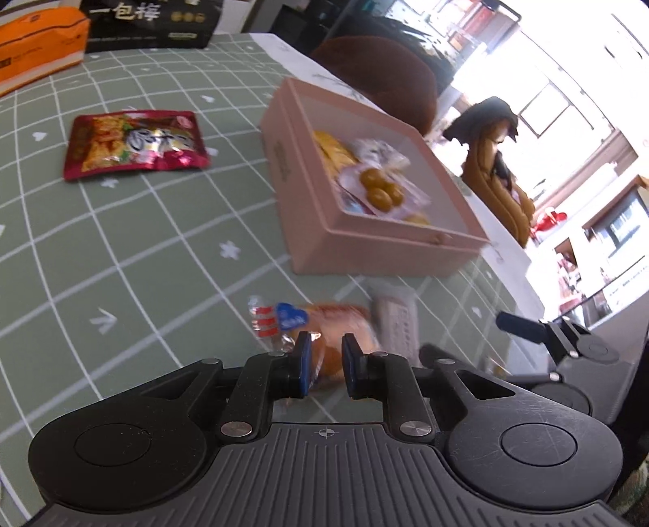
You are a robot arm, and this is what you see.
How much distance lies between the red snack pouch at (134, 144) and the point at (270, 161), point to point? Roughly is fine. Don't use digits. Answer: One hundred twenty-nine millimetres.
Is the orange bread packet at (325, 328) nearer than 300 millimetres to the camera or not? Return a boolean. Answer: True
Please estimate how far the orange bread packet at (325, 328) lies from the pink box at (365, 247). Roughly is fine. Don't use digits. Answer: Eighty-five millimetres.
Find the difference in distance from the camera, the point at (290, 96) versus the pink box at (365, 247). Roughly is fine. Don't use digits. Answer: Thirty-four millimetres.
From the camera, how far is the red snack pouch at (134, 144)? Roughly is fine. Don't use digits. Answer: One hundred ninety-two millimetres.
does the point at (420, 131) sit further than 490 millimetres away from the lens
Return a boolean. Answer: True
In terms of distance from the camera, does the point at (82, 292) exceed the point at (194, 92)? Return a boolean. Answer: False
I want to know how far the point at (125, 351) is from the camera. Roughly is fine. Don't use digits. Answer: One hundred thirty-five millimetres.
